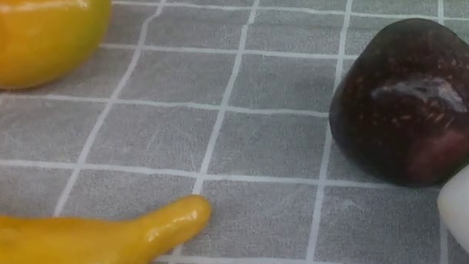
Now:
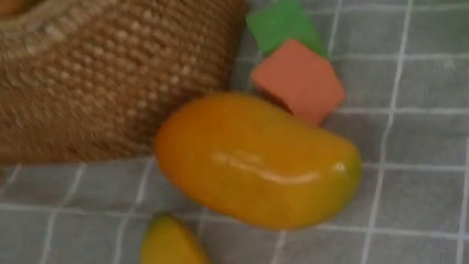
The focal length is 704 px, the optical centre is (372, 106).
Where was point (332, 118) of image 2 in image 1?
hidden
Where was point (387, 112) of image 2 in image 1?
[156, 5]
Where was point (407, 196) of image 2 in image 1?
[166, 73]
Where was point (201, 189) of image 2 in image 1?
out of view
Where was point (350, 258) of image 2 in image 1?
[81, 125]
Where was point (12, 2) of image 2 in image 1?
out of view
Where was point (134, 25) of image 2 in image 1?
out of view
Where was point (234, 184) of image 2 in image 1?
out of view
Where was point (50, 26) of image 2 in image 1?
out of view
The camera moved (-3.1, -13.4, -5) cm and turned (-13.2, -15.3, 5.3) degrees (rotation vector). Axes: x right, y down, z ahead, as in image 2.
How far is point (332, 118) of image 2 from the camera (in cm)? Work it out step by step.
In image 1: hidden, so can't triangulate
Estimated depth ≈ 41.8 cm
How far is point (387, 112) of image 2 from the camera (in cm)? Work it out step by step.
In image 1: (156, 5)
Lens distortion: small
Corrected for the turn = (156, 5) rotated by (13.2, 15.3, -5.3) degrees = (328, -148)
Disparity in y = -148 − 112 = -260 px
Pixels from centre = -148 − 106 = -254 px
Depth = (focal length × move down − pixels from centre × move ahead) / disparity = (704 × (-13.4) − (-254) × (-5)) / (-260) = (-9433.6 − 1270) / (-260) = -10703.6 / (-260) = 41.2 cm
